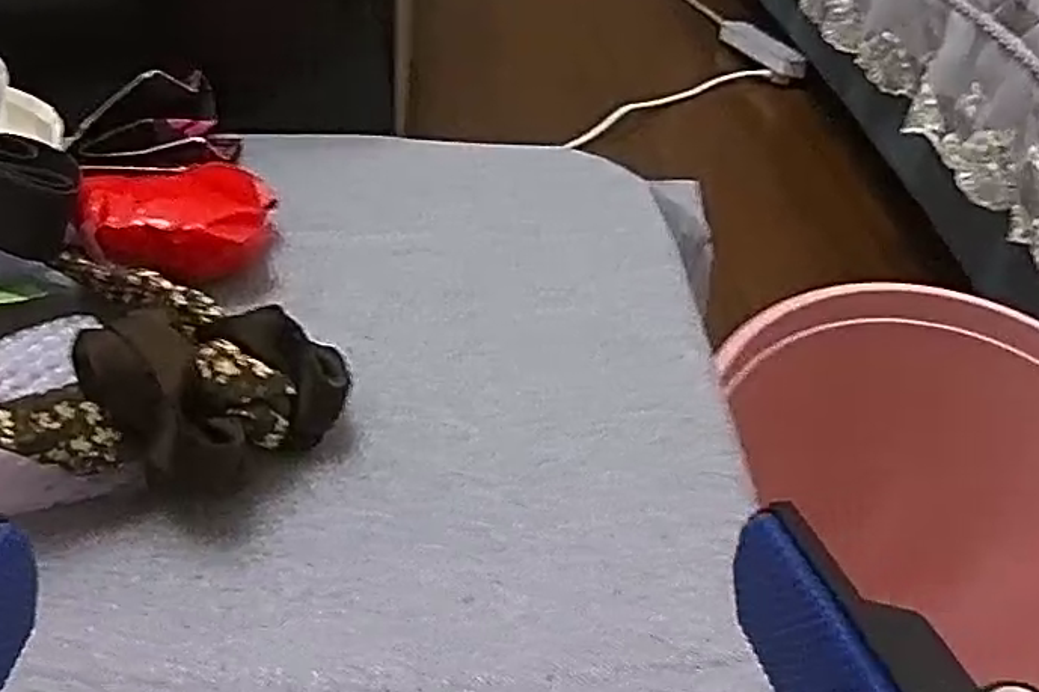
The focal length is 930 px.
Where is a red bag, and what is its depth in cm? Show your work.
Pixel: (202, 222)
Opposite edges: (82, 232), (270, 218)
Span in pixels = sqrt((270 - 82)^2 + (232 - 218)^2) = 189 px
Physical span: about 6.5 cm
Distance from the camera = focal length * physical span / span in pixels = 930 * 6.5 / 189 = 32.0 cm
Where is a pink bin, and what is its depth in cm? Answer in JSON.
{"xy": [989, 481], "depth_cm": 38.3}
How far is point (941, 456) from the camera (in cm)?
39.6
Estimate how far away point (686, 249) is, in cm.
43.0
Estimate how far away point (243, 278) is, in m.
0.329
